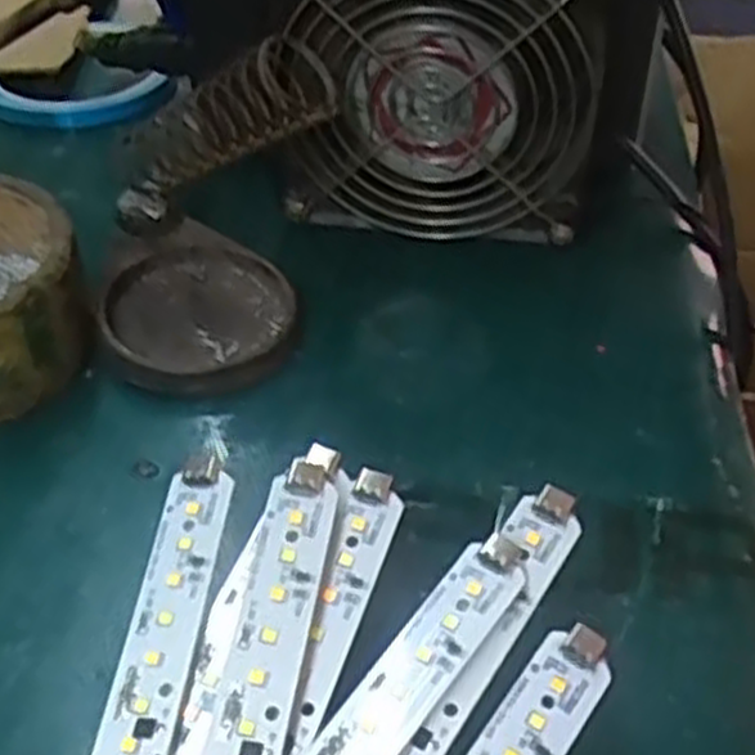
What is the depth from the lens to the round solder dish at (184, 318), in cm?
35.9
